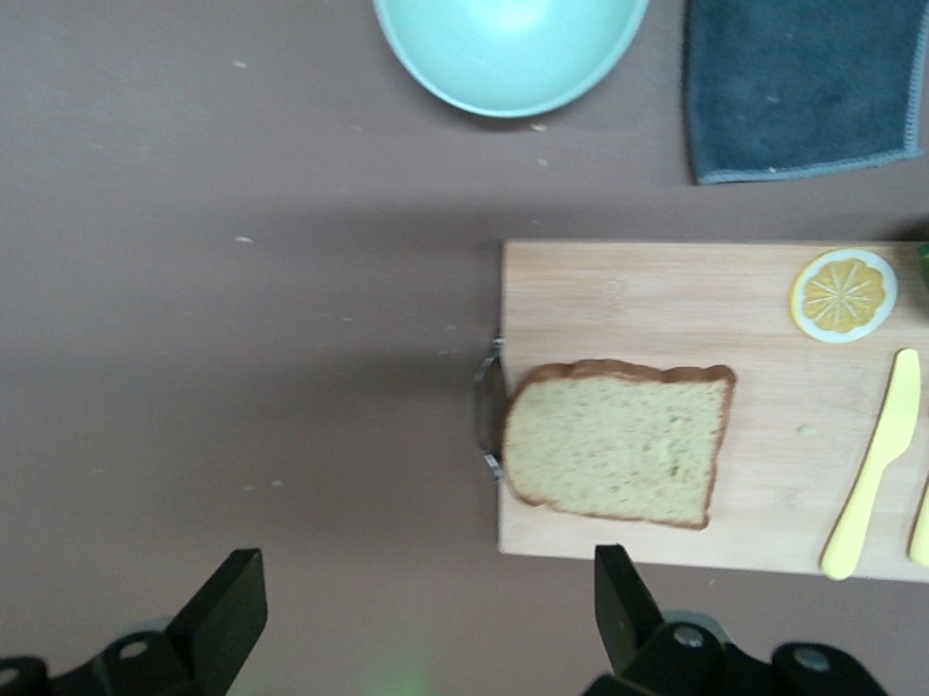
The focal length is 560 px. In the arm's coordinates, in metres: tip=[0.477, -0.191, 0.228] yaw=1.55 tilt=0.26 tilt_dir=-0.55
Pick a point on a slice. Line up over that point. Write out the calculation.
Slice: at (607, 438)
Where the gripper would land: (493, 325)
Gap right in the picture ≈ 0.078 m
Gap up in the picture ≈ -0.070 m
Picture right, in the arm's axes = (cos(yaw), sin(yaw)) = (cos(1.55), sin(1.55)) = (0.021, 1.000)
Picture up, in the arm's axes = (-sin(yaw), cos(yaw)) = (-1.000, 0.021)
Move = gap right × picture right + gap up × picture up = 0.078 × (0.021, 1.000) + (-0.070) × (-1.000, 0.021) = (0.072, 0.077) m
Target = tip + move = (0.477, -0.191) + (0.072, 0.077) = (0.549, -0.114) m
Length of the move = √(0.072² + 0.077²) = 0.105 m
Lined up to begin with (within 0.02 m)? 0.105 ≥ 0.02, so no
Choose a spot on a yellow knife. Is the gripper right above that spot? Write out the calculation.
Yellow knife: at (894, 427)
Where the gripper would land: (493, 325)
Gap right in the picture ≈ 0.264 m
Gap up in the picture ≈ -0.060 m
Picture right, in the arm's axes = (cos(yaw), sin(yaw)) = (cos(1.55), sin(1.55)) = (0.021, 1.000)
Picture up, in the arm's axes = (-sin(yaw), cos(yaw)) = (-1.000, 0.021)
Move = gap right × picture right + gap up × picture up = 0.264 × (0.021, 1.000) + (-0.060) × (-1.000, 0.021) = (0.066, 0.263) m
Target = tip + move = (0.477, -0.191) + (0.066, 0.263) = (0.543, 0.072) m
Length of the move = √(0.066² + 0.263²) = 0.271 m
Lined up (within 0.02 m)? 0.271 ≥ 0.02, so no
